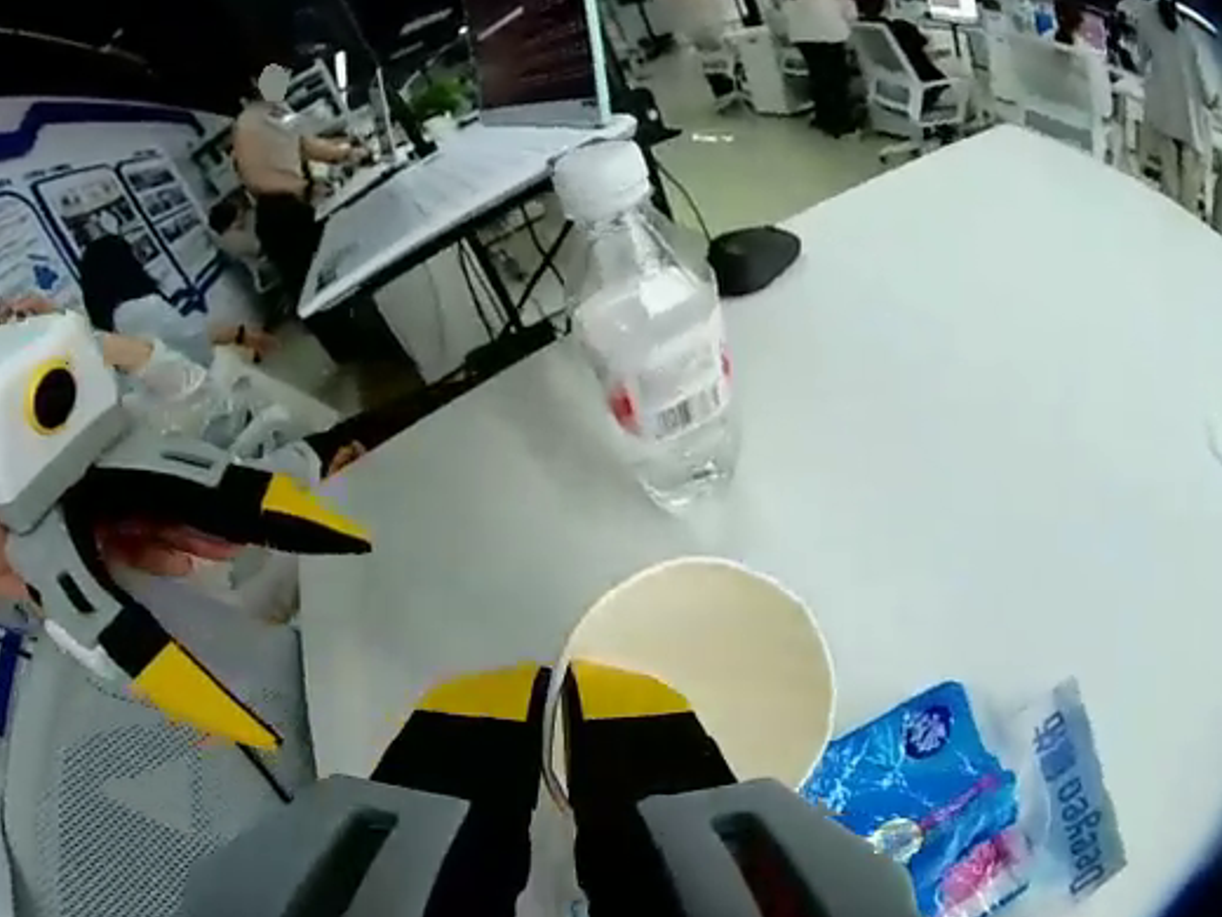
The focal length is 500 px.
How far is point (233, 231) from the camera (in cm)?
316.7
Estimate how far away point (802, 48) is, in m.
2.02
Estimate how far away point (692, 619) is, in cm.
11.2
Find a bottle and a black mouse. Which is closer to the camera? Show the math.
Bottle: at (645, 306), depth ≈ 16.4 cm
Black mouse: at (748, 259), depth ≈ 34.5 cm
Depths: 16.4 < 34.5
Closer: bottle
